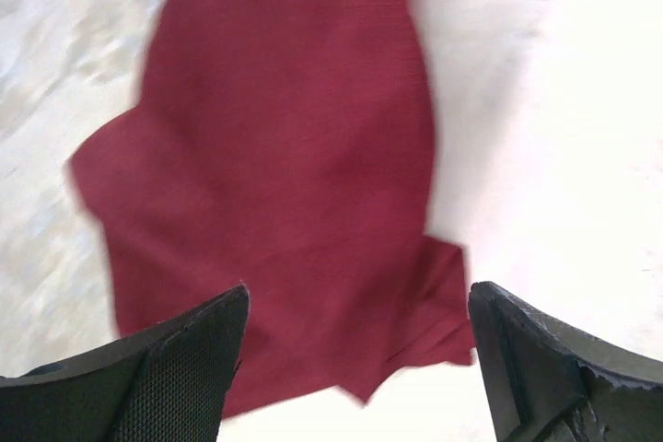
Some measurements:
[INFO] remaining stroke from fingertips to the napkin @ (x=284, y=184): 0.110 meters
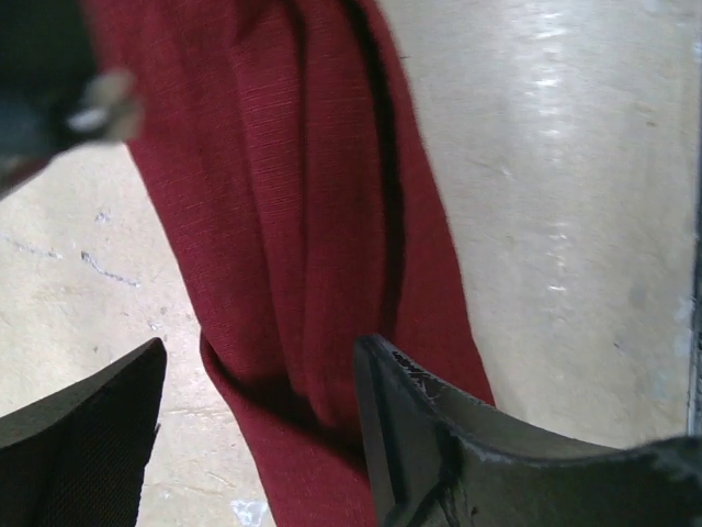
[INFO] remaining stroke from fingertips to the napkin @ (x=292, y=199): 0.058 meters
